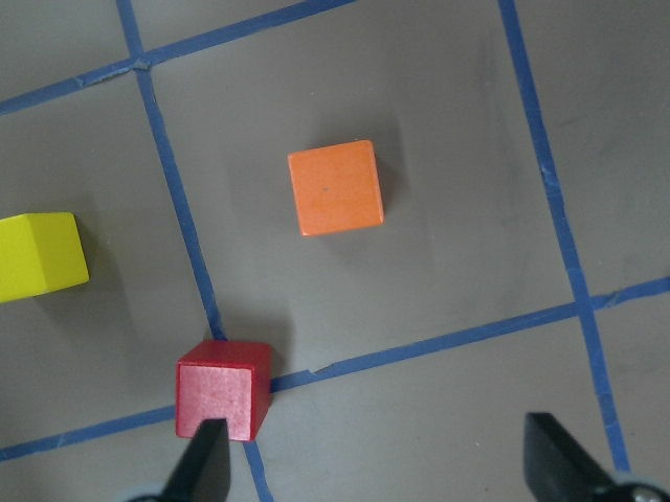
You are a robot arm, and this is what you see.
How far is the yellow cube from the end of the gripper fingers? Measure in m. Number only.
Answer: 0.241
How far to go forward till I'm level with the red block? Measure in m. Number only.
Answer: 0.129
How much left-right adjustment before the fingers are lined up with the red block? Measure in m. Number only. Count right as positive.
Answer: -0.081
